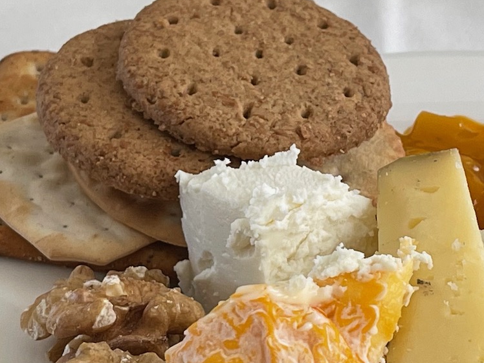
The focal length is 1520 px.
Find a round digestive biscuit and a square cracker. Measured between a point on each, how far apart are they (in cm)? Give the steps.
Round digestive biscuit: pixel (253, 73), depth: about 36.6 cm
Square cracker: pixel (39, 194), depth: about 36.1 cm
Gap across the image: about 5.8 cm
Depth gap = 36.6 - 36.1 = 0.5 cm
Straight-line distance = sqrt(gap across the image^2 + depth gap^2) = sqrt(5.8^2 + 0.5^2) = 5.8 cm
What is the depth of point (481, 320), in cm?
30.7
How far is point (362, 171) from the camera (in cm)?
37.1
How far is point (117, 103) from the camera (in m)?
0.363
